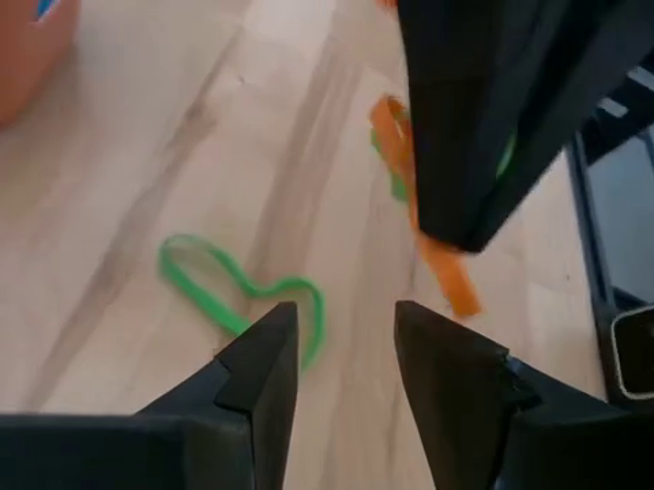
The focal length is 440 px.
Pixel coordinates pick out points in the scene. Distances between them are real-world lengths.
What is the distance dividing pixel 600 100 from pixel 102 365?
0.482 ft

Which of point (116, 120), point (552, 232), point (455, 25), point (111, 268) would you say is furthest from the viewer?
point (552, 232)

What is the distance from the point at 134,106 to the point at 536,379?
180 millimetres

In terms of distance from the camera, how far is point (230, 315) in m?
0.156

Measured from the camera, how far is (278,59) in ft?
0.779

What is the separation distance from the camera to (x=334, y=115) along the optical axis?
23.4cm

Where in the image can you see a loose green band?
(239, 294)

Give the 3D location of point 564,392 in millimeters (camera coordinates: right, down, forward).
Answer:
(34, 21, 64)

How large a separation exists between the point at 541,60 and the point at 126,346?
0.442 feet

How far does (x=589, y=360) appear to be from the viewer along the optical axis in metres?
0.224

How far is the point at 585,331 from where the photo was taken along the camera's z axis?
0.233 m

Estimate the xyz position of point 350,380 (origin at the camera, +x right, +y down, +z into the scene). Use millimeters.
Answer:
(9, 50, 164)

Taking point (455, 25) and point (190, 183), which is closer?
point (455, 25)

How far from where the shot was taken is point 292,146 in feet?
0.688

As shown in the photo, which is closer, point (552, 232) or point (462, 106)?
point (462, 106)

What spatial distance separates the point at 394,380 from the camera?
172 mm

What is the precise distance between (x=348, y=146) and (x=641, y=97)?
0.483 metres

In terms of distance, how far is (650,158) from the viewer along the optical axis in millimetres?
2294
